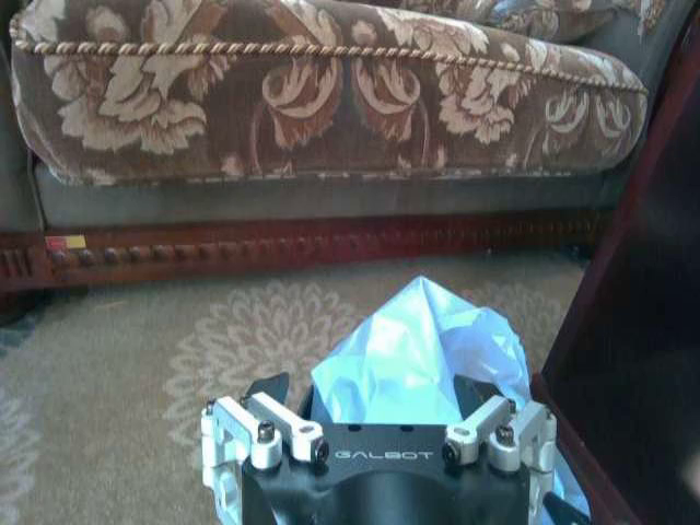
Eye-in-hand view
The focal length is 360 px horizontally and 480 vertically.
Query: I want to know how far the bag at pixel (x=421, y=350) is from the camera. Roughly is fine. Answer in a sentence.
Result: The depth is 31 centimeters.
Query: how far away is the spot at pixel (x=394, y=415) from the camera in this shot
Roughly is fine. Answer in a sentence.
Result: It's about 29 centimeters away.
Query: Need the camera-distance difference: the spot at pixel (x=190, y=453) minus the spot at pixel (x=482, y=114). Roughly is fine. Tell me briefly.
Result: Approximately -15 centimeters.
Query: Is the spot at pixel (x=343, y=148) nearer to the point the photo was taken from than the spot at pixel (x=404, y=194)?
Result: Yes.
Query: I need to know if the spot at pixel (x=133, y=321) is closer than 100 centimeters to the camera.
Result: Yes.
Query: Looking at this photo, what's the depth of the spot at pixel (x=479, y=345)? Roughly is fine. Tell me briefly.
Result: Maybe 34 centimeters.
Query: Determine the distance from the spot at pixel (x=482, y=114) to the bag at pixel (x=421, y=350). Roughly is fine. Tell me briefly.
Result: Approximately 53 centimeters.
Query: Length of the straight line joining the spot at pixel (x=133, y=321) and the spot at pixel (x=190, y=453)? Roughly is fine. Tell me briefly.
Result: Looks like 28 centimeters.
